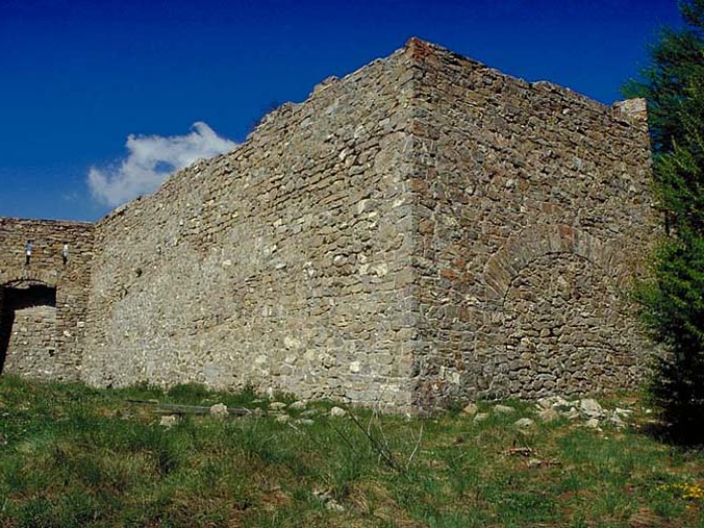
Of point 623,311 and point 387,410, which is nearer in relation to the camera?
point 387,410

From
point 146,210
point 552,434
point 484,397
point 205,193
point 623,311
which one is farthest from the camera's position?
point 146,210

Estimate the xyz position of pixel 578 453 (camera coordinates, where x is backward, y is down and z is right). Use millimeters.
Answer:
(-6795, 1788, 2136)

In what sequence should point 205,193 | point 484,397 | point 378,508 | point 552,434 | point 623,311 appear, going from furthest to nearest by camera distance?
point 205,193 > point 623,311 > point 484,397 > point 552,434 > point 378,508

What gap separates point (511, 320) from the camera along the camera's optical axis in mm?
9737

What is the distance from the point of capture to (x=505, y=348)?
31.3 ft

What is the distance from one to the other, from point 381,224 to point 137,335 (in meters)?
8.43

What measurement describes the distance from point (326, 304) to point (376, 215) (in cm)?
153

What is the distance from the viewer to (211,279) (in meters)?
13.0

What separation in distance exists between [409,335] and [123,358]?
9885mm

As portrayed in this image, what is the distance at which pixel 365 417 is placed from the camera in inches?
332

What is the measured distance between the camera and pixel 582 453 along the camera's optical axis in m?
6.79

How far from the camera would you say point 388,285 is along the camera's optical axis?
357 inches

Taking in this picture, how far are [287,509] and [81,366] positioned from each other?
15.4 meters

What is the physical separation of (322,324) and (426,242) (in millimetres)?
2069

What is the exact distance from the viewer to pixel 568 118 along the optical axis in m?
11.3

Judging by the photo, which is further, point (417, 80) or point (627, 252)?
point (627, 252)

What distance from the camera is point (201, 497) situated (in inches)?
202

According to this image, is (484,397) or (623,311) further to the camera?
(623,311)

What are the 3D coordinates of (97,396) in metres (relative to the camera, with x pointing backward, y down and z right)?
(-9.86, 1.84, -3.54)

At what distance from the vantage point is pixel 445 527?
4953 millimetres

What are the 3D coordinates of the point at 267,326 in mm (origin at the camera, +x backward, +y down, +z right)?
(-11270, 987, -1342)

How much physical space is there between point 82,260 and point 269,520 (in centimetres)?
1646
